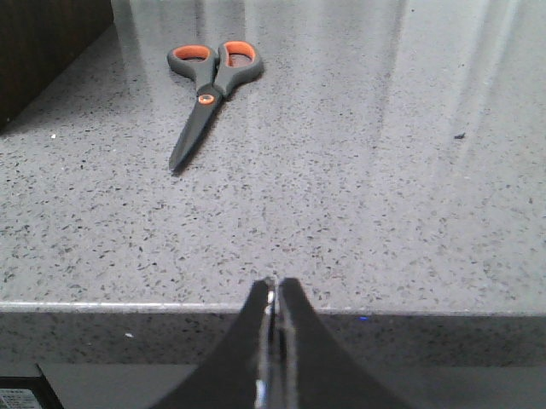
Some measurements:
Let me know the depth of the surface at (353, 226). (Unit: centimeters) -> 20.1 cm.
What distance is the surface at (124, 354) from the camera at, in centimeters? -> 17.0 cm.
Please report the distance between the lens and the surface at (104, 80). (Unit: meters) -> 0.331 m.
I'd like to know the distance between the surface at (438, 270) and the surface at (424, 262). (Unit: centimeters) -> 0.7 cm.
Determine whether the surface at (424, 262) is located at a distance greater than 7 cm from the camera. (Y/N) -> Y.
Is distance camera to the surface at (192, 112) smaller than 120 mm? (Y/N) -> N.
